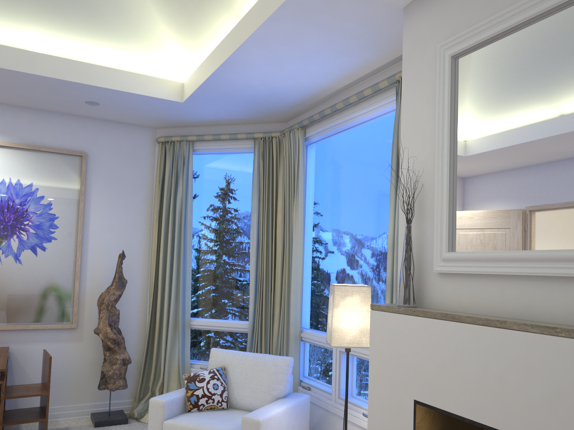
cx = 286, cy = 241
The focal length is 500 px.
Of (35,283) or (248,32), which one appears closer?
(248,32)

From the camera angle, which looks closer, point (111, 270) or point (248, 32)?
point (248, 32)

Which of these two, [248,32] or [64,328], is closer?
[248,32]

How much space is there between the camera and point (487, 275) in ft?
5.89

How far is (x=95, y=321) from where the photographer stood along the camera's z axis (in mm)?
4171

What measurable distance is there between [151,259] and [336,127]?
78.8 inches

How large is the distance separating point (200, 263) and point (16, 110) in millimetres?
1908

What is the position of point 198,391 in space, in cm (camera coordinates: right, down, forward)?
(-56, 95, 317)

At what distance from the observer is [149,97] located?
3.63 m

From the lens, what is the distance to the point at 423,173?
212 cm

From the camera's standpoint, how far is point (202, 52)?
3482 millimetres

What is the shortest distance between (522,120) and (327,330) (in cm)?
146

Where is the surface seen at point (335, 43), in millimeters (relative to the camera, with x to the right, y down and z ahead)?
(262, -1069, 2681)

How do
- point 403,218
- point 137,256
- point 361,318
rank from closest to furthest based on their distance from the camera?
point 403,218, point 361,318, point 137,256

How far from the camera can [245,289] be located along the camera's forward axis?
13.9 ft

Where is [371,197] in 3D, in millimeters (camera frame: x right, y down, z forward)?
(542, -285, 3190)

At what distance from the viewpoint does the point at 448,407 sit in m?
1.79

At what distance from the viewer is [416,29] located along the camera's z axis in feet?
7.25

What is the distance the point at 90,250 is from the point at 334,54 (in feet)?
8.57

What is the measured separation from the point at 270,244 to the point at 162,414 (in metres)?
1.60

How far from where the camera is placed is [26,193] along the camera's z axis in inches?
156

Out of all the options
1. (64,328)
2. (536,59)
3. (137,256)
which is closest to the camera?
(536,59)

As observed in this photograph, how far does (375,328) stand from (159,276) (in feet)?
8.41
